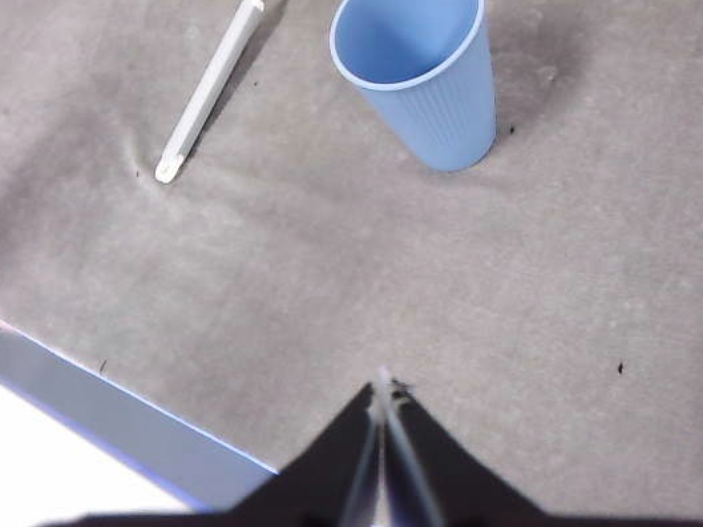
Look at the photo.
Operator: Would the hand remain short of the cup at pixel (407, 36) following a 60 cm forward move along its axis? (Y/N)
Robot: N
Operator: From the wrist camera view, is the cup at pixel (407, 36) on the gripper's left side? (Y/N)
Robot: N
